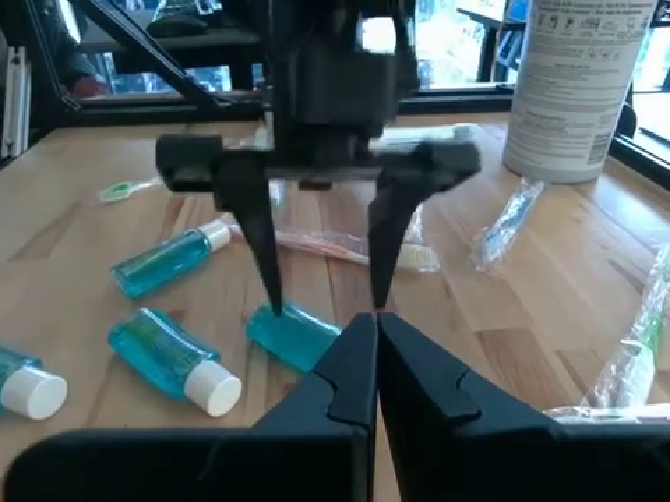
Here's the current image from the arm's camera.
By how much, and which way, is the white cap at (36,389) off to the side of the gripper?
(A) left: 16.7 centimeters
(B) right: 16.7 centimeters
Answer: A
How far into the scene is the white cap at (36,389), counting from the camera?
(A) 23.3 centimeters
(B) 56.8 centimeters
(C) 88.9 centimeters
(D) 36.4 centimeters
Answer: A
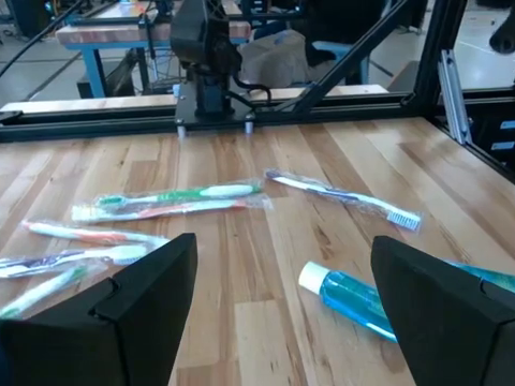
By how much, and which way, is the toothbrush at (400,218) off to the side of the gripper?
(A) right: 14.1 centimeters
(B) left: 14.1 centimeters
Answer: A
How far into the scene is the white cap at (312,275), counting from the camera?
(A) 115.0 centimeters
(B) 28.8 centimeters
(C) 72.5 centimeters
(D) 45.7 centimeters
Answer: B
